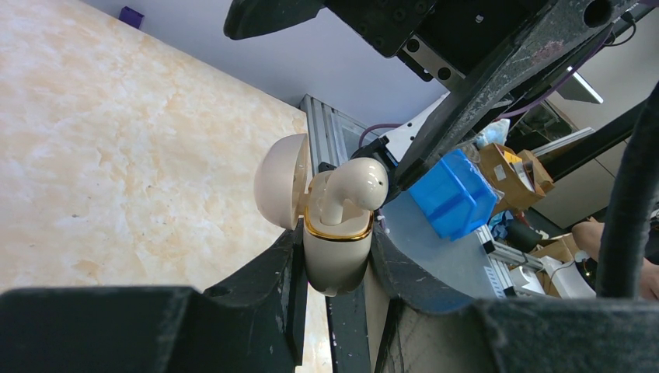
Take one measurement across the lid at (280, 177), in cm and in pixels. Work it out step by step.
Real span ≈ 3.0 cm
Edge pixels: (275, 223), (285, 138)
Apparent span = √((285 − 275)² + (223 − 138)²) = 86 px
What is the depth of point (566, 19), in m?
0.105
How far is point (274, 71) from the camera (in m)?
0.729
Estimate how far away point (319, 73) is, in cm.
74.5
